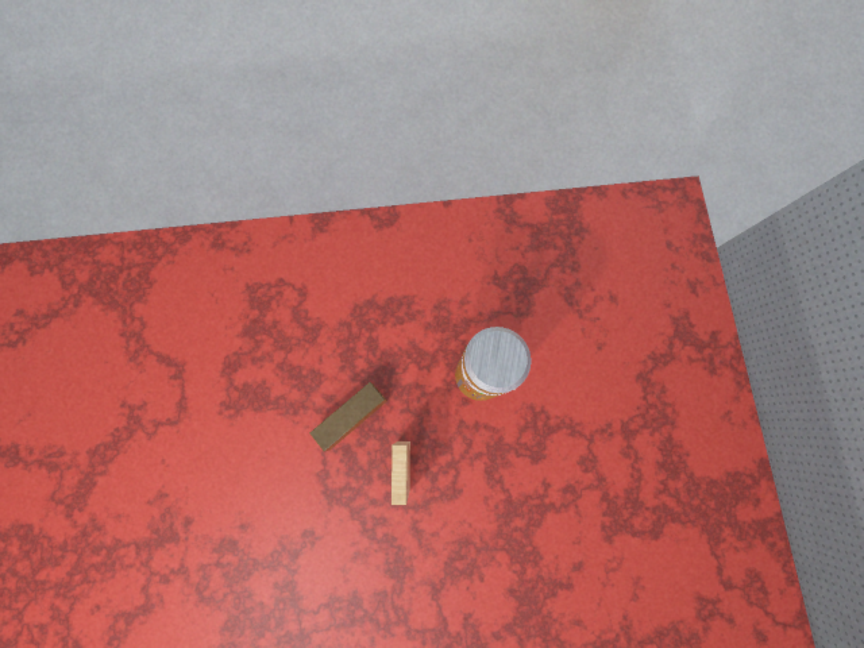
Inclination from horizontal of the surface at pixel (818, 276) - 90°
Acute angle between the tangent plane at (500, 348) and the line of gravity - 90°
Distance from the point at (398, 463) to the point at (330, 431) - 3.4 inches
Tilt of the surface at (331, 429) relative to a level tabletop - 0°
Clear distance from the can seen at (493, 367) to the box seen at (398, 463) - 2.9 inches
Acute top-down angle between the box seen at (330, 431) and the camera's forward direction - 46°
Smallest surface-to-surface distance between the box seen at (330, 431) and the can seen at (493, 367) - 2.9 inches
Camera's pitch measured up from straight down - 12°
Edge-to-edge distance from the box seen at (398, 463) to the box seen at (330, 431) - 1.5 inches
